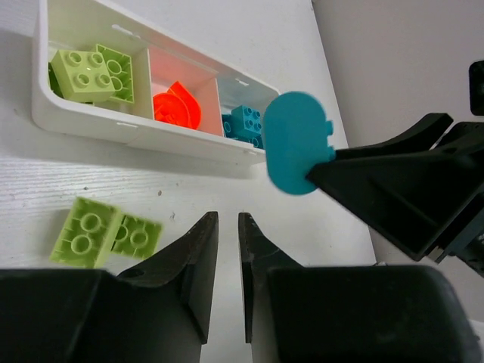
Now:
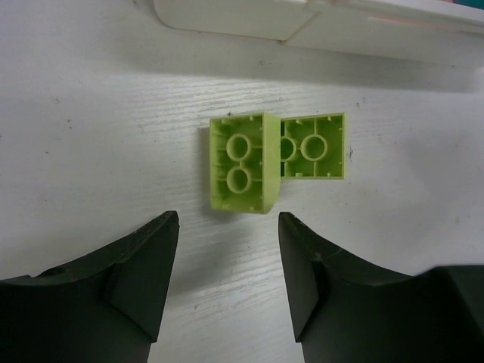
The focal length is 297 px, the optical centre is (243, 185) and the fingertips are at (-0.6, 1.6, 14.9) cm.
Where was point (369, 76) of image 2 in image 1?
[185, 166]
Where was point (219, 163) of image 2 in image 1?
[70, 228]
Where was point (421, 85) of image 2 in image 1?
[219, 174]
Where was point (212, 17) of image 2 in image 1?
[76, 128]
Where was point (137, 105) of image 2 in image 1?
[10, 180]
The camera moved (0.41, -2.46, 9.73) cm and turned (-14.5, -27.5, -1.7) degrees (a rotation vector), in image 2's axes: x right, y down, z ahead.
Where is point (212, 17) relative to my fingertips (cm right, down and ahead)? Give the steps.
Same point in image 1: (76, 128)
Lens distortion: small
Without the rotation = (76, 128) rotated by (14.5, 27.5, 1.7) degrees = (231, 54)
Disparity in y = 54 - 17 = 37 px
Pixels from centre = 54 - 185 = -131 px
Depth = (focal length · move down - pixels from centre · move ahead) / disparity = (297 · (-2.46) - (-131) · 9.73) / 37 = (-730.62 - (-1274.63)) / 37 = 544.01 / 37 = 14.7 cm
Right of the camera ≈ -1.6 cm
Down from the camera ≈ -8.5 cm
Offset = (right, down, depth) - fingertips = (-1.6, -8.5, 14.7) - (-0.6, 1.6, 14.9) = (-1.0, -10.1, -0.2) cm
Between the fingers? no
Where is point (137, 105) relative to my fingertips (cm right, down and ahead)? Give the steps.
Same point in image 1: (10, 180)
Lens distortion: small
Without the rotation = (10, 180) rotated by (14.5, 27.5, 1.7) degrees = (185, 107)
Disparity in x = 185 - 137 = 48 px
Pixels from centre = 185 - 243 = -58 px
Depth = (focal length · move right - pixels from centre · move ahead) / disparity = (297 · 0.41 - (-58) · 9.73) / 48 = (121.77 - (-564.34)) / 48 = 686.11 / 48 = 14.3 cm
Right of the camera = (x - centre x) · depth / focal length = (137 - 243) · 14.3 / 297 = -5.1 cm
Down from the camera = (y - centre y) · depth / focal length = (105 - 185) · 14.3 / 297 = -3.9 cm
Offset = (right, down, depth) - fingertips = (-5.1, -3.9, 14.3) - (-0.6, 1.6, 14.9) = (-4.5, -5.5, -0.6) cm
Between the fingers? no
